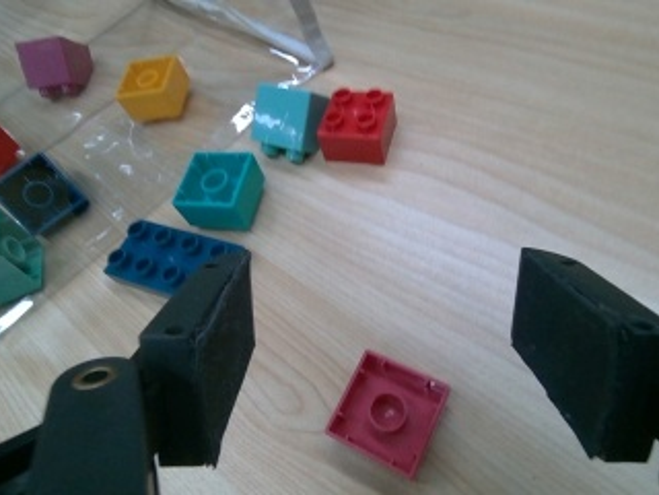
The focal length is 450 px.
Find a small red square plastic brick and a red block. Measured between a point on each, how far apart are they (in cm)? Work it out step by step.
Small red square plastic brick: pixel (386, 415), depth: about 15.4 cm
Red block: pixel (359, 120), depth: about 20.9 cm
Offset across the image: about 11.7 cm
Depth offset = 20.9 - 15.4 = 5.5 cm
Straight-line distance = sqrt(offset across the image^2 + depth offset^2) = sqrt(11.7^2 + 5.5^2) = 12.9 cm
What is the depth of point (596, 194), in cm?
19.0
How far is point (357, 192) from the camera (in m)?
0.215
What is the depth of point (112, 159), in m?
0.263
